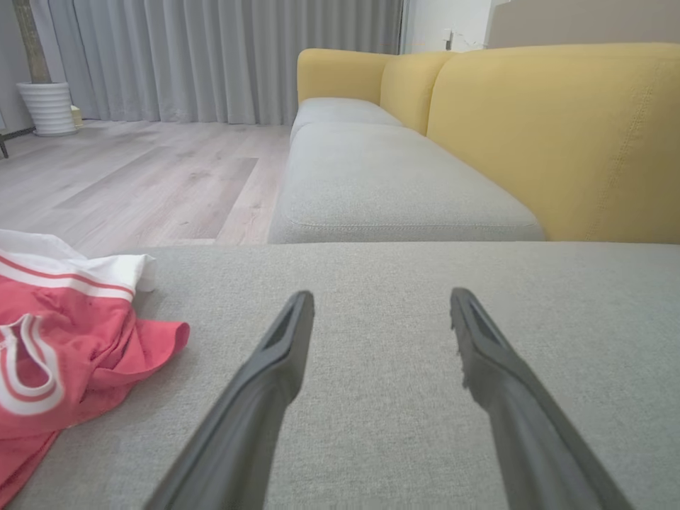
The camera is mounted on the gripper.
In camera coordinates, the point at 596,113 has a depth of 23.8 in.
From the look of it, the point at 185,259 is 17.5 in from the camera.
The distance between the lens and the point at 535,49 is 34.6 in.
Of the point at 375,27 and the point at 102,460, the more distant from the viewpoint is the point at 375,27.
